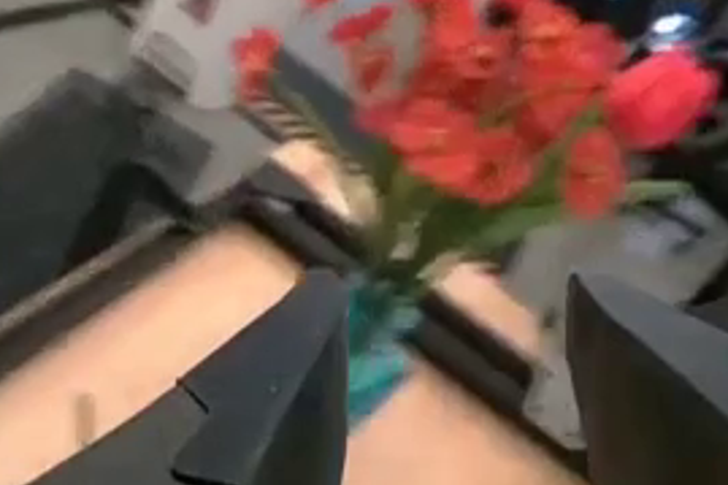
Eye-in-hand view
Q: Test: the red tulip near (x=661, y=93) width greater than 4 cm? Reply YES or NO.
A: YES
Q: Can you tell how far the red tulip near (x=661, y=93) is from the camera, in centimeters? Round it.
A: approx. 39 cm
